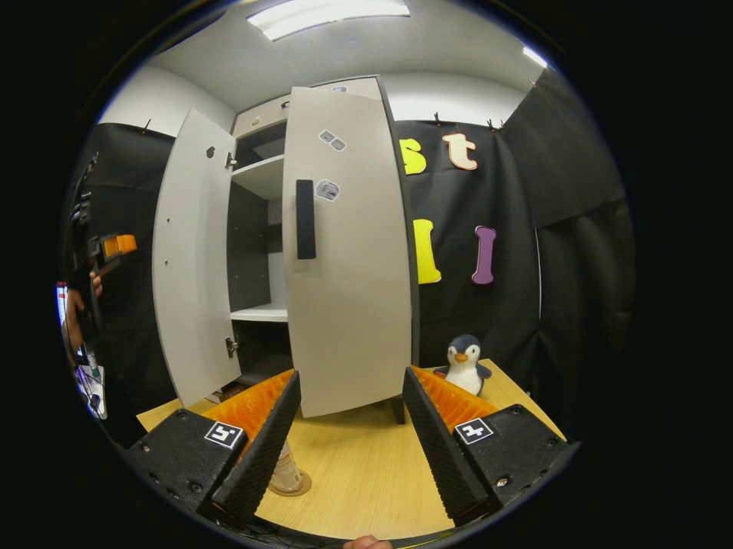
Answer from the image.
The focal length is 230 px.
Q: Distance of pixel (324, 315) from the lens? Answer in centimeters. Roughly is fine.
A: 36
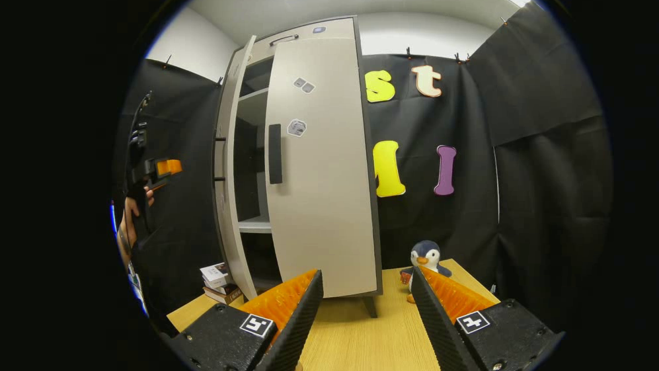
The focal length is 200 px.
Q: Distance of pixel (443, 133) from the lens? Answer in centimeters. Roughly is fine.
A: 89
